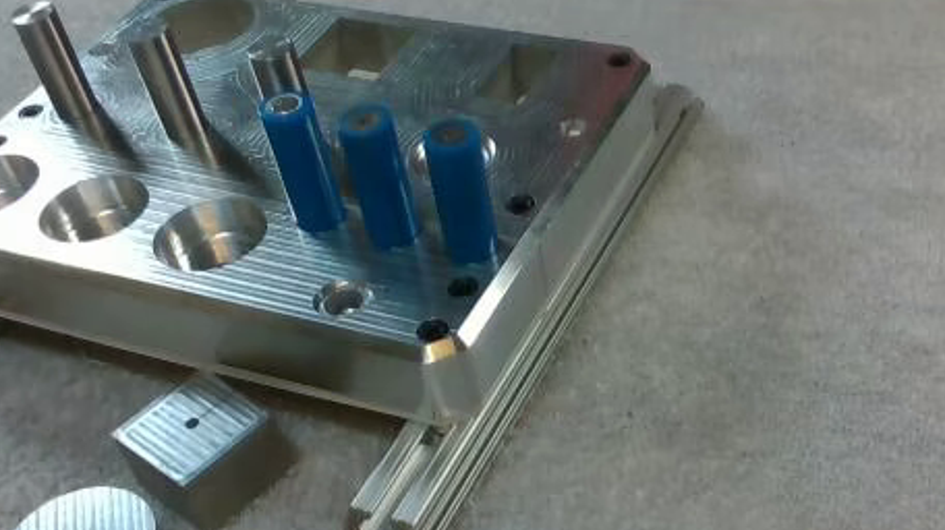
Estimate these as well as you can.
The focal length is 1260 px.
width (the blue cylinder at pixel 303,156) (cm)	1.7
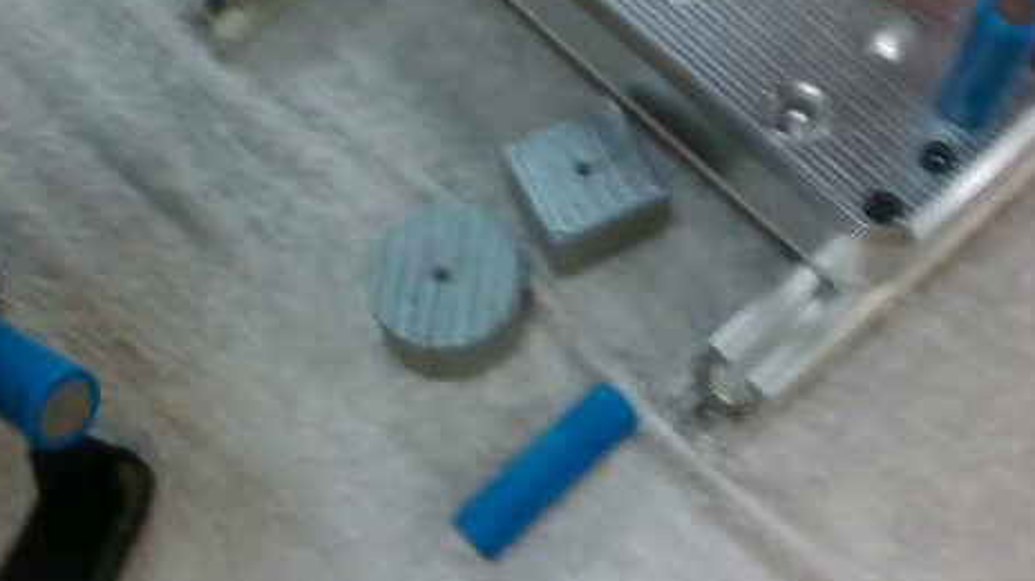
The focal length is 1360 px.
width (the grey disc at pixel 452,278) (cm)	4.6
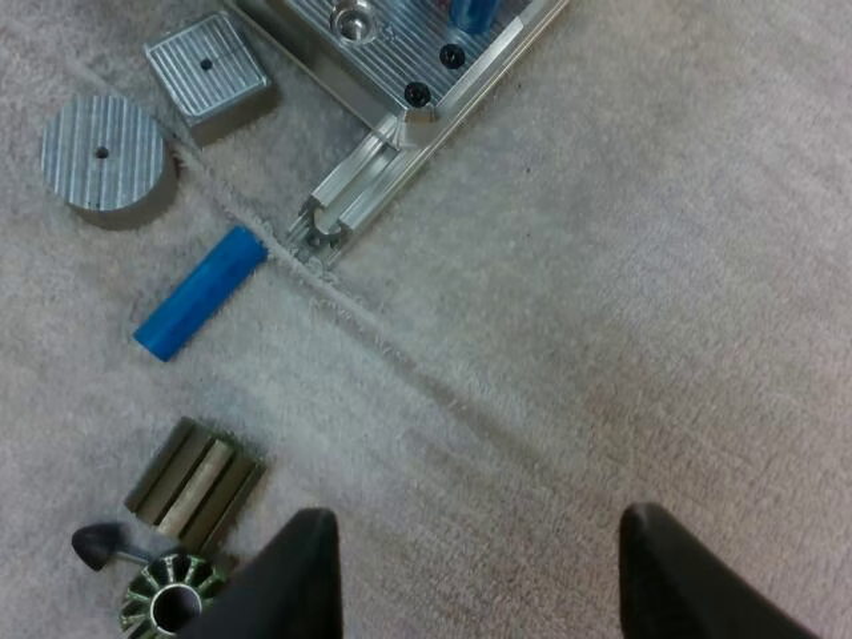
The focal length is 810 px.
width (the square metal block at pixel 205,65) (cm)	3.9
